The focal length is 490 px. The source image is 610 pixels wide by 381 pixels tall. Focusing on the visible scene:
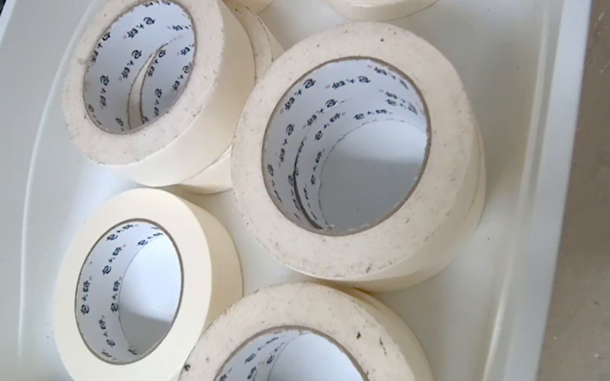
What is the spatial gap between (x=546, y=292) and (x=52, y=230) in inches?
12.51

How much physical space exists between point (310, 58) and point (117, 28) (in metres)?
0.14

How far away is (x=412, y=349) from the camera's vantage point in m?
0.22

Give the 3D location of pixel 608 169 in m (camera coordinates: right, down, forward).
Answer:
(0.154, -0.010, 0.252)

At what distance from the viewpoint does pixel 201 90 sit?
26.4cm

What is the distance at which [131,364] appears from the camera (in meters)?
0.28

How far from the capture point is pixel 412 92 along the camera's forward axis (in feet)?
0.77

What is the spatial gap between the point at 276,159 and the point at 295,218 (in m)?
0.04

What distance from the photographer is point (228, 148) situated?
0.29 meters

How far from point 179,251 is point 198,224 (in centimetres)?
1.8

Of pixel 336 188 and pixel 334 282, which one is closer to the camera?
pixel 334 282

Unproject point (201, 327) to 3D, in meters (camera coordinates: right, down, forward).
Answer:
(-0.057, 0.070, 0.267)

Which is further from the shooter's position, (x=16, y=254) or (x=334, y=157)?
(x=16, y=254)

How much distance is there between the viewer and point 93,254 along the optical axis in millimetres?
312

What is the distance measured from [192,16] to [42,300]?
214 mm

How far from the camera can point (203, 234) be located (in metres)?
0.28

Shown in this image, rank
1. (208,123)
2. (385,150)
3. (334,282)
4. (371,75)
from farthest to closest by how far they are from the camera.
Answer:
(385,150) > (208,123) > (371,75) > (334,282)

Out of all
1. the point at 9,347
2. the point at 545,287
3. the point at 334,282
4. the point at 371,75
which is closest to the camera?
the point at 545,287

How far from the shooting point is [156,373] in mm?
270

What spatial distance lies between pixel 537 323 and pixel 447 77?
4.05 inches

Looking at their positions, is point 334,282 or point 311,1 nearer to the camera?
point 334,282

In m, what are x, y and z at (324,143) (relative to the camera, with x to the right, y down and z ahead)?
(0.012, -0.026, 0.299)

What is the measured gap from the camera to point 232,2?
32.1cm
